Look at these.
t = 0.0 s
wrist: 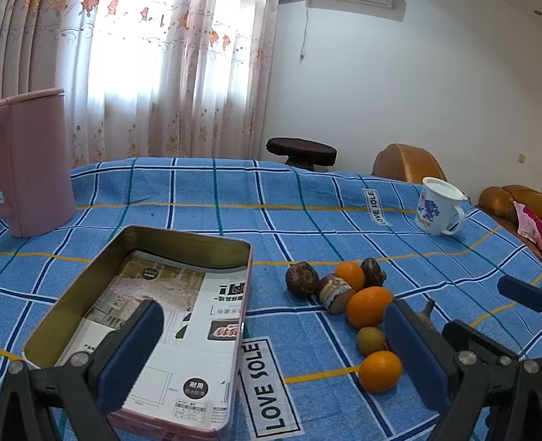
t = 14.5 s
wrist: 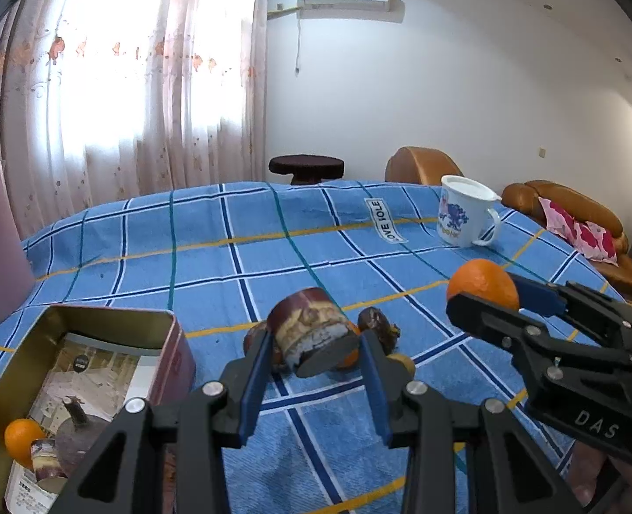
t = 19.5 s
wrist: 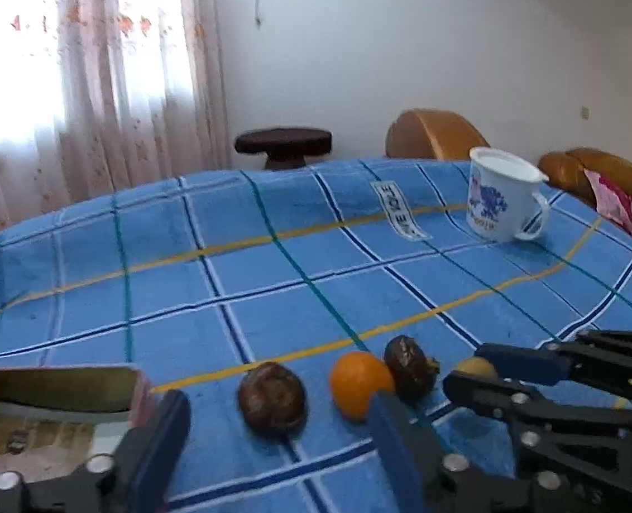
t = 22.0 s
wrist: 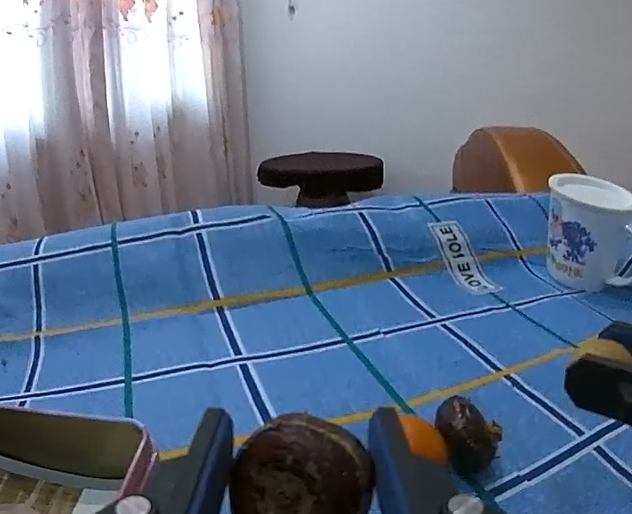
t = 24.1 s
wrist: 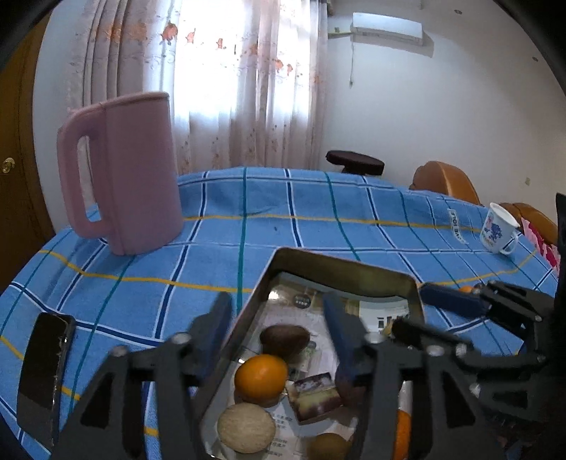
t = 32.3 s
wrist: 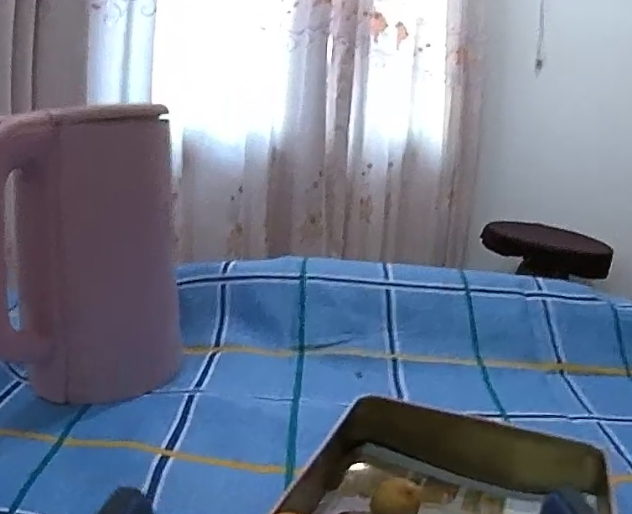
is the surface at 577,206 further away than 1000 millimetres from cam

yes

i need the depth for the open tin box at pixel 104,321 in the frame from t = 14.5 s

about 161 millimetres

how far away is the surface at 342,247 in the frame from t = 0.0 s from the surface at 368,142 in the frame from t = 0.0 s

about 2316 millimetres

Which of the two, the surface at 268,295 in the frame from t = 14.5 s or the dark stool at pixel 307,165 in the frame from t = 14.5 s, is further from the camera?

the dark stool at pixel 307,165 in the frame from t = 14.5 s

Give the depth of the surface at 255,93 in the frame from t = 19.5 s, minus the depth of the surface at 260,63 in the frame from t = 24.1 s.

1238 millimetres

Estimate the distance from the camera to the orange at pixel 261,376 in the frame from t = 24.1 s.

about 117 millimetres

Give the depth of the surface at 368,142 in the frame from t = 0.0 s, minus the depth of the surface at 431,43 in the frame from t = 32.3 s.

344 millimetres

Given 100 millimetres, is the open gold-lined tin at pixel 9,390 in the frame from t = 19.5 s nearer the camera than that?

no

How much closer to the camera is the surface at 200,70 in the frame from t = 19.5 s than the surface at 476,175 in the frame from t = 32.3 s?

596 millimetres

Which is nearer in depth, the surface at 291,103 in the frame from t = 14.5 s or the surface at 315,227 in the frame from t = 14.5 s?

the surface at 315,227 in the frame from t = 14.5 s

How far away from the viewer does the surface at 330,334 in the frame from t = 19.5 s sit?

about 236 millimetres

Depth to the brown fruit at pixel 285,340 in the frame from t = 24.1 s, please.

about 139 millimetres

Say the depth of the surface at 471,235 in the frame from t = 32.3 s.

about 2601 millimetres

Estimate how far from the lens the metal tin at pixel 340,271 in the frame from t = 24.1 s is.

about 210 millimetres

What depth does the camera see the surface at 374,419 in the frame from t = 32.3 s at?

about 284 millimetres

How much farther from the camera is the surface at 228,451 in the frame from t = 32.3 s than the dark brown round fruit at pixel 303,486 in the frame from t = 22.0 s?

193 millimetres

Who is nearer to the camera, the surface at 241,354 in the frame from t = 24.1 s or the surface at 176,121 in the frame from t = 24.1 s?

the surface at 241,354 in the frame from t = 24.1 s

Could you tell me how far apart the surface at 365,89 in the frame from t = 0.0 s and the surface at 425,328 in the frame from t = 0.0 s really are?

about 2622 millimetres

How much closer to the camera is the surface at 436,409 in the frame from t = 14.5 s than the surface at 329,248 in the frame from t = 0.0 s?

310 millimetres

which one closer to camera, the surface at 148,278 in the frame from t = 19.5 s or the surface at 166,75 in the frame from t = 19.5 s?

the surface at 148,278 in the frame from t = 19.5 s

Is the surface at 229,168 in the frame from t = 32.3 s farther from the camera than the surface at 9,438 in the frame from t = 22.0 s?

yes

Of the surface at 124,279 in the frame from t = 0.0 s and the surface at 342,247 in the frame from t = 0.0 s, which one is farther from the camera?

the surface at 342,247 in the frame from t = 0.0 s

